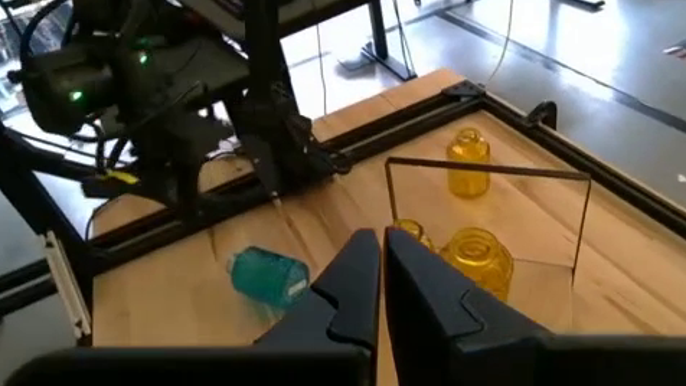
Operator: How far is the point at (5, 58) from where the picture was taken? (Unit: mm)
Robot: approx. 3029 mm
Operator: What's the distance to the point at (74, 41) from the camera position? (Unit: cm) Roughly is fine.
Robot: approx. 44 cm
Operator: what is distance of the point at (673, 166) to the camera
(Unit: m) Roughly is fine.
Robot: approx. 1.84 m
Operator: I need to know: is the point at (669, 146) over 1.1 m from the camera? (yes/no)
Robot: yes
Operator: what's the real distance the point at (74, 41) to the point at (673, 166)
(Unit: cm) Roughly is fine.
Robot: approx. 210 cm
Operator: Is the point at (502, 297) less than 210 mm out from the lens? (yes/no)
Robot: no
